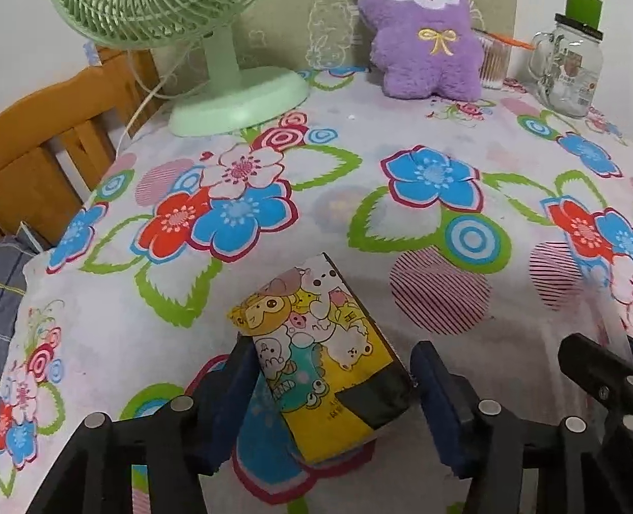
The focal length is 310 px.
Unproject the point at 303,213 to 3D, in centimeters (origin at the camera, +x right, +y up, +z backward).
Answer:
(-0.8, 2.8, -19.8)

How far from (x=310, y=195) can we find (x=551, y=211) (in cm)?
17.7

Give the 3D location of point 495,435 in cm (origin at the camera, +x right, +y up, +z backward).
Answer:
(4.4, -4.4, -5.9)

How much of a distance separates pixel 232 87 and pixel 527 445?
0.38 m

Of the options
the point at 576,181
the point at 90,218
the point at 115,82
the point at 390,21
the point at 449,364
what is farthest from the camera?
the point at 115,82

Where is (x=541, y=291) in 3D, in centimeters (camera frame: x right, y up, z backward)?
(12.5, -1.9, -14.1)

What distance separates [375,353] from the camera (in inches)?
4.16

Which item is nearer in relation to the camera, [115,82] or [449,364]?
[449,364]

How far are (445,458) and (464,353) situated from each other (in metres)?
0.07

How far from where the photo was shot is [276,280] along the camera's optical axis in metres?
0.13

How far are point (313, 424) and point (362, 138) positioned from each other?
0.23m

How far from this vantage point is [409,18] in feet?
0.83

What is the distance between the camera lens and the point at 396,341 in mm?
137

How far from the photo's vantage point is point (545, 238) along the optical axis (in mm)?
164

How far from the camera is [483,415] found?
67 millimetres

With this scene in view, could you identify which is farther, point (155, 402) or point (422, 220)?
point (422, 220)

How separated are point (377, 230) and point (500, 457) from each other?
0.14 meters

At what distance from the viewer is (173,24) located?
181 mm

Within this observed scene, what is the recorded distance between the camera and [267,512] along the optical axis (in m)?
0.09

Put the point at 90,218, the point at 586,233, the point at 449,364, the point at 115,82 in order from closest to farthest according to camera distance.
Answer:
the point at 449,364 < the point at 586,233 < the point at 90,218 < the point at 115,82

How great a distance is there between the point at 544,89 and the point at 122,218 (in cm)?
51.1

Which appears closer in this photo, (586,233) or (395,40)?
(586,233)

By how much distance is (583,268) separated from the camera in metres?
0.15
